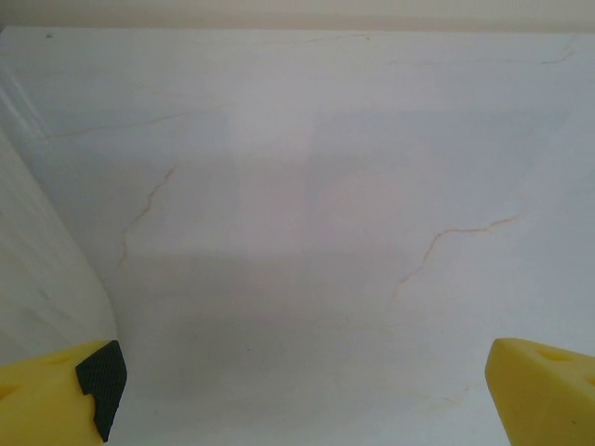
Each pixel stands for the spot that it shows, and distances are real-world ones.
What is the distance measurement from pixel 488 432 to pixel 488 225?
14.2 centimetres

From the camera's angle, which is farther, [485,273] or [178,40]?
[178,40]

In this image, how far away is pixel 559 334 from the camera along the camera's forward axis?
0.225 meters

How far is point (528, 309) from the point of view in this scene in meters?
0.234

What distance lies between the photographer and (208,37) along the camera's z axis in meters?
0.405

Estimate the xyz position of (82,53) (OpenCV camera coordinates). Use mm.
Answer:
(-225, -177, 378)

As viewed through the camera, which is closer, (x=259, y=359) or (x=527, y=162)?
(x=259, y=359)

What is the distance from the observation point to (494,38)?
433 mm

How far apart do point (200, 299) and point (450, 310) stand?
158 millimetres

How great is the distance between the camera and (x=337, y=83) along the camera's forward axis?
36.7 centimetres

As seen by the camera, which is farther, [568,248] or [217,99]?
[217,99]

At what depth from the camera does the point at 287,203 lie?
0.905 feet

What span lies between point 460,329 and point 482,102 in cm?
24.4

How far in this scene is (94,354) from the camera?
83mm

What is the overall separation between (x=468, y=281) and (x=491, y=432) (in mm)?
90

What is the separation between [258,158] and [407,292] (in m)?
0.156

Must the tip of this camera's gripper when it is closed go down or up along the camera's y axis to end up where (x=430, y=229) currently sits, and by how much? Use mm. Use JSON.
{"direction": "up", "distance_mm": 30}

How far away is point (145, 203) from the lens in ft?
0.883

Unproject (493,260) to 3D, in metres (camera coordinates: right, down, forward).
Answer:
(0.137, 0.027, 0.255)

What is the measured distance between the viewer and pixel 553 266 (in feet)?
0.833

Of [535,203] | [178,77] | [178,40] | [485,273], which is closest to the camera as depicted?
[485,273]

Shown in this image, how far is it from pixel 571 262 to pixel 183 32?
43.0 centimetres

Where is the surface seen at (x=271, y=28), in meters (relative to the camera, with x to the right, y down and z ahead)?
(-0.031, -0.228, 0.427)

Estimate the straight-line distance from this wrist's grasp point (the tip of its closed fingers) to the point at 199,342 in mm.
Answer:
137

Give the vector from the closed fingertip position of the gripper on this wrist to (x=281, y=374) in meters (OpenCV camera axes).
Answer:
(-0.011, 0.051, 0.111)

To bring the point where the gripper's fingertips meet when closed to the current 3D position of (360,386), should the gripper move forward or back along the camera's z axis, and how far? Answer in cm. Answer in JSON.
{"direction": "forward", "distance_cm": 10.9}

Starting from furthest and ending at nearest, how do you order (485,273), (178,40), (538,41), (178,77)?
(538,41), (178,40), (178,77), (485,273)
